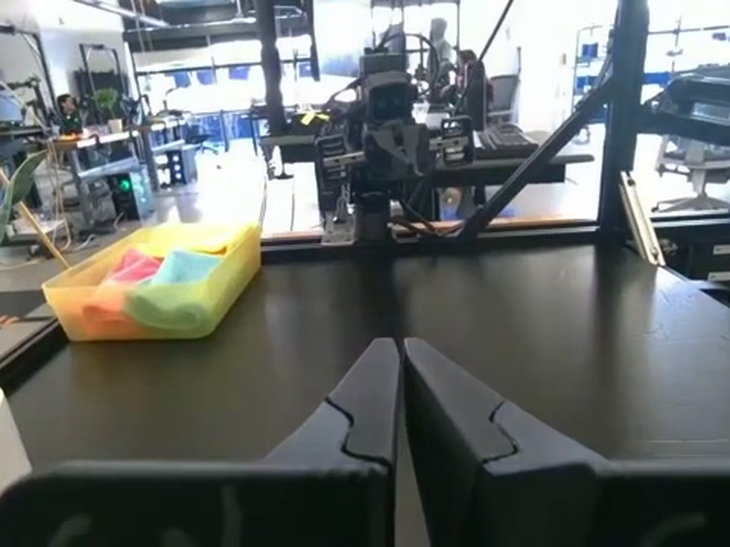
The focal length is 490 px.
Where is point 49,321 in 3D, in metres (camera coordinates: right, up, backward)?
(-0.352, -0.053, -0.537)

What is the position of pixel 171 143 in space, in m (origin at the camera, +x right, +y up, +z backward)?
(-1.770, 1.186, -4.451)

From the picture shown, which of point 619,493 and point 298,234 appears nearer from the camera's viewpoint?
point 619,493

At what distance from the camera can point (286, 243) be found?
0.721 m

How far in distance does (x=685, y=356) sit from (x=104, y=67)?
5090mm

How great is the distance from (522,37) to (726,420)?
12.673 ft

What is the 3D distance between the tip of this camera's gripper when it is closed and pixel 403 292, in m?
0.455

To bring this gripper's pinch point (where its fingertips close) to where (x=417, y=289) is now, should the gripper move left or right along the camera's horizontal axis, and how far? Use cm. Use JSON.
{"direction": "right", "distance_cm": 5.2}

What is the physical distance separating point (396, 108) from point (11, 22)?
4731 millimetres

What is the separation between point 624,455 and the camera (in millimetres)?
311

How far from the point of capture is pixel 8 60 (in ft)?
12.649

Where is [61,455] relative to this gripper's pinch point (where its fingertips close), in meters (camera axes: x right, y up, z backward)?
(-0.224, -0.109, -0.232)

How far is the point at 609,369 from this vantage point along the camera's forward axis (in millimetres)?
397

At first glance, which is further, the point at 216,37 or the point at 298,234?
the point at 216,37

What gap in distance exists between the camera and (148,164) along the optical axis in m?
4.371

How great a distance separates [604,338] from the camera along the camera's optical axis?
0.441m

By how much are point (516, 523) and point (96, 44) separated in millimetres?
5283

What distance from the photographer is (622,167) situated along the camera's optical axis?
666mm

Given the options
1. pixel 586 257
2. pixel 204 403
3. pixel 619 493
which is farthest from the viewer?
pixel 586 257

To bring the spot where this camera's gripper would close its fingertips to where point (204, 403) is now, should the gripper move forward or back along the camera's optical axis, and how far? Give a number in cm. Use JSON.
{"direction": "forward", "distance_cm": 27.7}

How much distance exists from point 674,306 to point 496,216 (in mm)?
258

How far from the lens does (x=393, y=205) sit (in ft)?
2.339

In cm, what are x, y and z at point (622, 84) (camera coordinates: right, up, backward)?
(32.7, 24.1, -62.9)

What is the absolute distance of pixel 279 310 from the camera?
1.776ft

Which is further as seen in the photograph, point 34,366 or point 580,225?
point 580,225

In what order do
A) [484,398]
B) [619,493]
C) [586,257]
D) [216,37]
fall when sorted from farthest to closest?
[216,37] > [586,257] > [484,398] > [619,493]

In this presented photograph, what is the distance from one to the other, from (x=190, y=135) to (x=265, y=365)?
459.8cm
